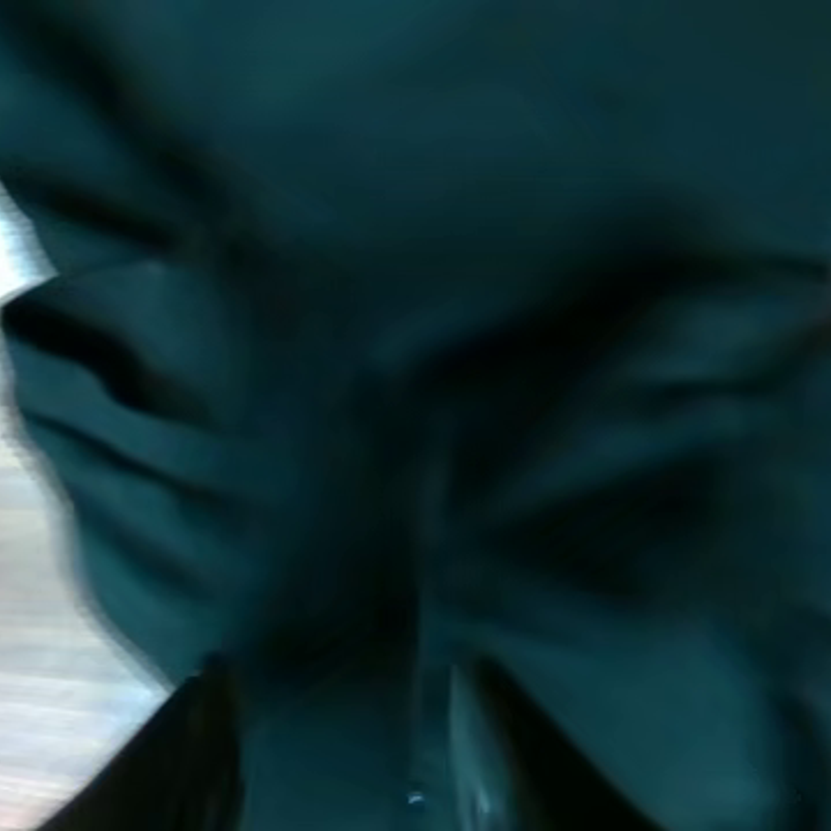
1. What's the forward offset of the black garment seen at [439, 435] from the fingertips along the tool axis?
9.3 centimeters
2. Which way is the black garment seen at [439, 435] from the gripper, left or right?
right
